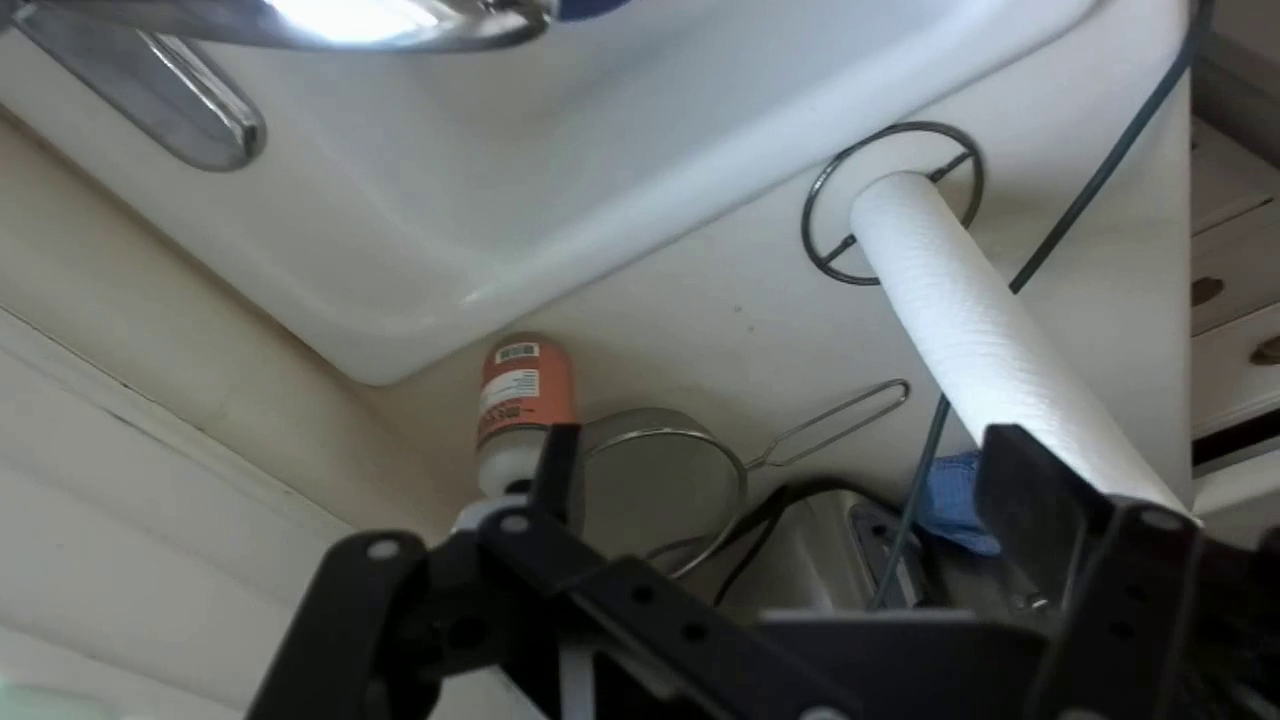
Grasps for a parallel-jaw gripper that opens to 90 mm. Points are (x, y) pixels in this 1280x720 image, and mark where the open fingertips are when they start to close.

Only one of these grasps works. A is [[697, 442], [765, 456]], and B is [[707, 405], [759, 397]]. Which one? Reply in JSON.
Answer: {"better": "A", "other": "finger_hits_object"}

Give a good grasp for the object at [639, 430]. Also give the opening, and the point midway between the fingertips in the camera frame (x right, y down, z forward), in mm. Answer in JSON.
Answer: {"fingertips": [[704, 474], [752, 468]], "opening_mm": 43, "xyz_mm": [74, 95, 652]}

